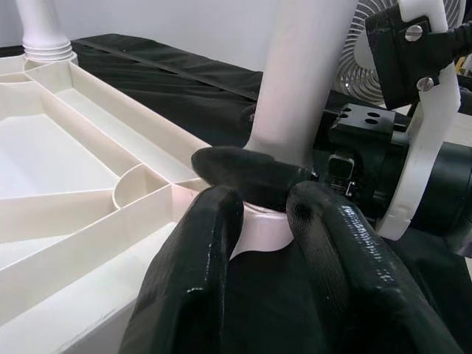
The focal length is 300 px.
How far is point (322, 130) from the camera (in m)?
0.168
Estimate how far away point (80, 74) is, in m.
0.314
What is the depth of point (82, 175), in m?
0.217
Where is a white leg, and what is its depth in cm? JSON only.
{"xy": [312, 29], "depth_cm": 14.0}
